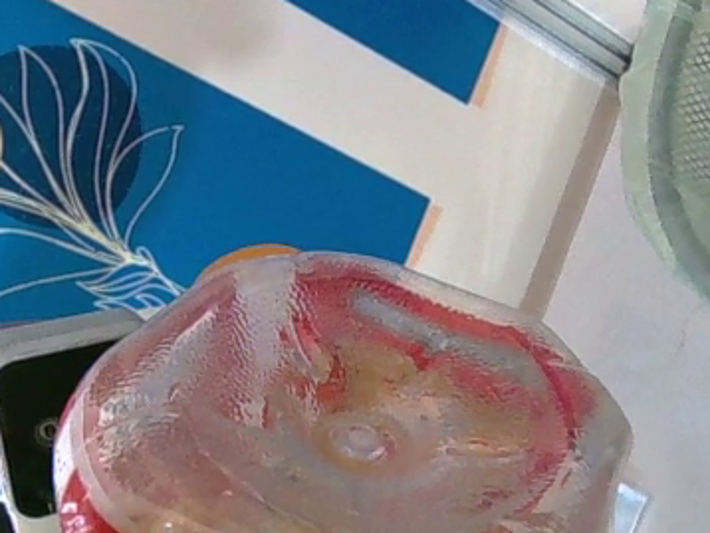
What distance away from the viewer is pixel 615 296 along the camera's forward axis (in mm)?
696

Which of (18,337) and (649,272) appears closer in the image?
(18,337)

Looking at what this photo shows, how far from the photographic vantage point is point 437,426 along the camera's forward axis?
0.079 m

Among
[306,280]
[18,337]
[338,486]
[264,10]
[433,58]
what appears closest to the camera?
[338,486]

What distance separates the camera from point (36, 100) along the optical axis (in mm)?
666

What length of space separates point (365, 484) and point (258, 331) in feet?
0.074

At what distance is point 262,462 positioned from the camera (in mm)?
71

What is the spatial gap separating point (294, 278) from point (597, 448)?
3.9cm

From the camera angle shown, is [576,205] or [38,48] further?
[576,205]

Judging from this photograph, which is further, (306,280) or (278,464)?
(306,280)

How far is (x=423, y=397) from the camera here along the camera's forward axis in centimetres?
8.2

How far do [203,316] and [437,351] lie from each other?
0.027 metres

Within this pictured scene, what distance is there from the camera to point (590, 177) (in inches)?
32.46

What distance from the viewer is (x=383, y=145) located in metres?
0.791

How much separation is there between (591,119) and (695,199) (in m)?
0.667

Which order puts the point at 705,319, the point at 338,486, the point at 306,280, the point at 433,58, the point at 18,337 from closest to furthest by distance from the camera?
the point at 338,486 < the point at 306,280 < the point at 18,337 < the point at 705,319 < the point at 433,58

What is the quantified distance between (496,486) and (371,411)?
15 mm

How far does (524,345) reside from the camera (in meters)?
0.090

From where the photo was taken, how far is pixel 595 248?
2.465 ft

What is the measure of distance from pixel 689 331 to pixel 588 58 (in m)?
0.386

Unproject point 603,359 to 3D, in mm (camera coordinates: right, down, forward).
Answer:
(211, 80, 671)

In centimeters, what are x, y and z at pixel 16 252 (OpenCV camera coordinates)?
(-29.1, -1.2, 65.6)

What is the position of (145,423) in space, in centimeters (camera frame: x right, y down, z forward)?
(-2.0, 1.5, 7.4)
